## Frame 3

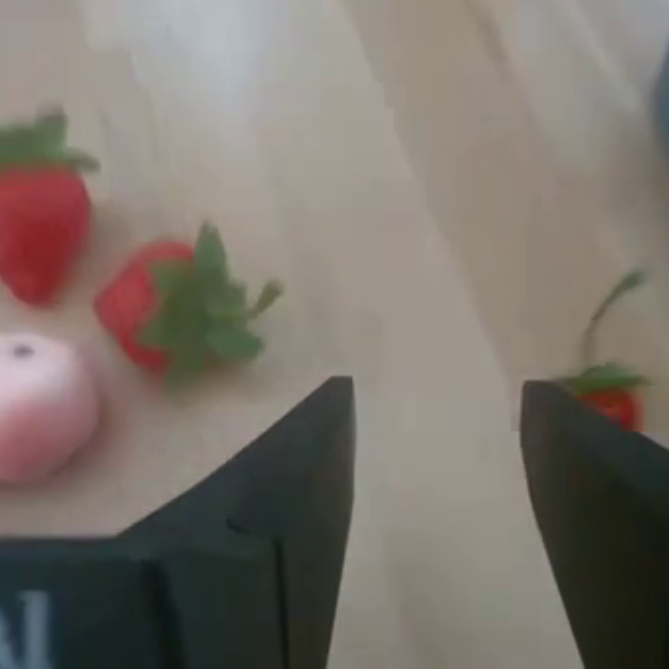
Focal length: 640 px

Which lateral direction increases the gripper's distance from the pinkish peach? right
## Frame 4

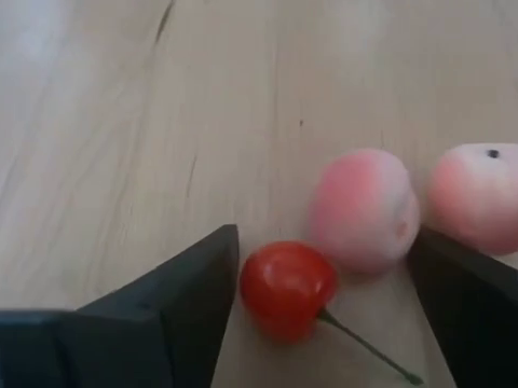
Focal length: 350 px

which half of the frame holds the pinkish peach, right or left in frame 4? right
